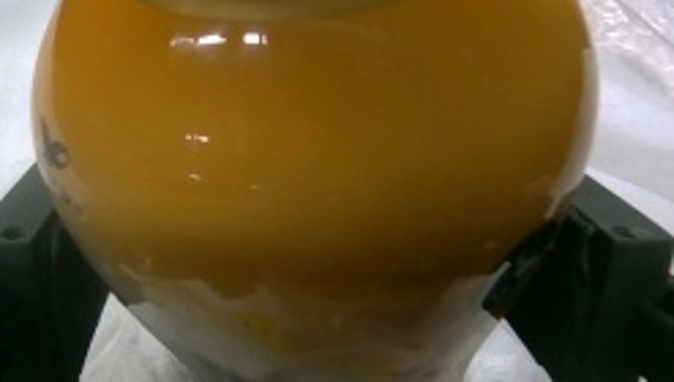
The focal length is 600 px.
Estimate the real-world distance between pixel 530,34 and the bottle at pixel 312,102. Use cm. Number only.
2.5
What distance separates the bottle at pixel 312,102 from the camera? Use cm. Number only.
5.5
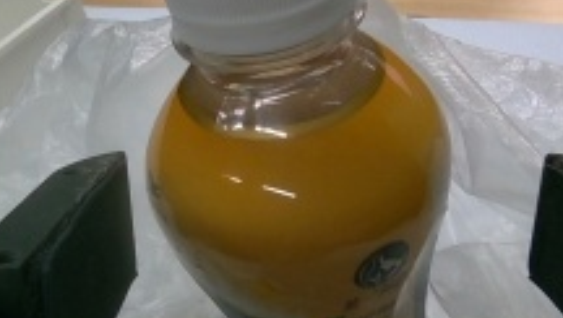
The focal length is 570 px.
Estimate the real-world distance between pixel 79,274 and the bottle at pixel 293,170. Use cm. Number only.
3.5
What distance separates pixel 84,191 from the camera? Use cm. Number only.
8.2
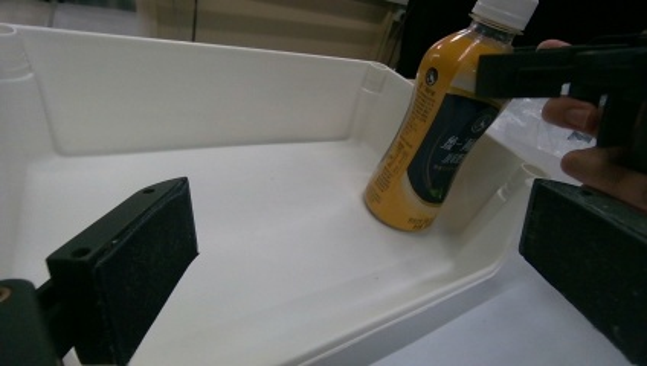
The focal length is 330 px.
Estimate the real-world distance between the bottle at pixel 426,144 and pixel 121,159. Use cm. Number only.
21.8
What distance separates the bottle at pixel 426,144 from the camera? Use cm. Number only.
22.0
